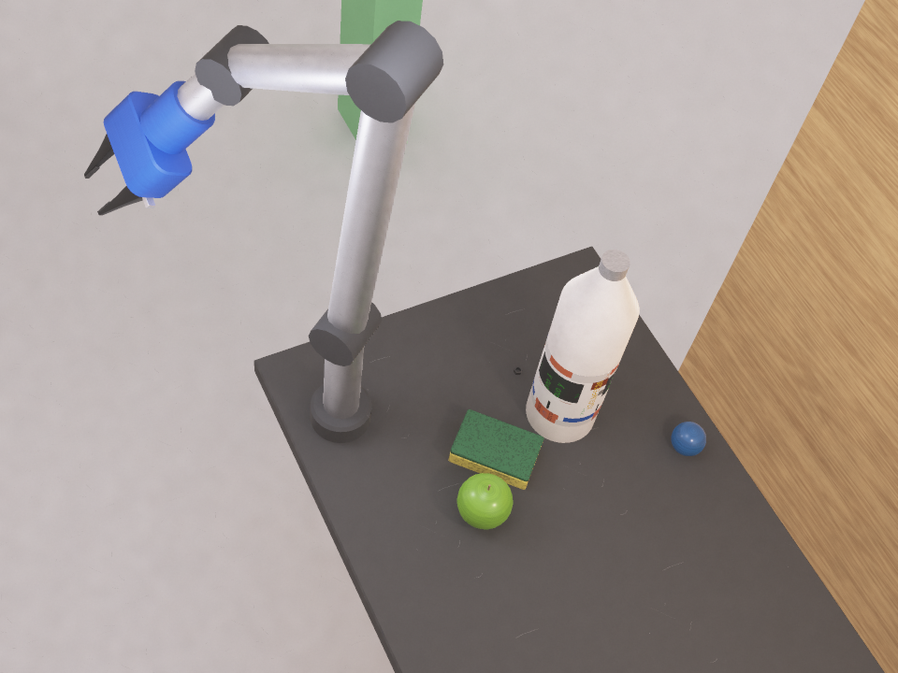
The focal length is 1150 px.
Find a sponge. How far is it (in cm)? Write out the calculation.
Location: (496, 449)
Edges: (457, 434), (534, 463)
Span in pixels = sqrt((534 - 457)**2 + (463 - 434)**2) = 82 px
True span ~ 9.8 cm
Distance from the camera = focal length * true span / span in pixels = 1150 * 9.8 / 82 = 137.4 cm
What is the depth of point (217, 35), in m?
2.94
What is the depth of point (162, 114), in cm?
119.7
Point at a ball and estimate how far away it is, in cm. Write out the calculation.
Location: (688, 438)
Edges: (676, 426), (701, 451)
Span in pixels = sqrt((701 - 676)**2 + (451 - 426)**2) = 35 px
True span ~ 4.2 cm
Distance from the camera = focal length * true span / span in pixels = 1150 * 4.2 / 35 = 138.0 cm
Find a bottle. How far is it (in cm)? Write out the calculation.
Location: (583, 350)
Edges: (549, 331), (620, 359)
Span in pixels = sqrt((620 - 549)**2 + (359 - 331)**2) = 76 px
True span ~ 8.5 cm
Distance from the camera = focal length * true span / span in pixels = 1150 * 8.5 / 76 = 128.6 cm
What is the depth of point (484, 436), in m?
1.39
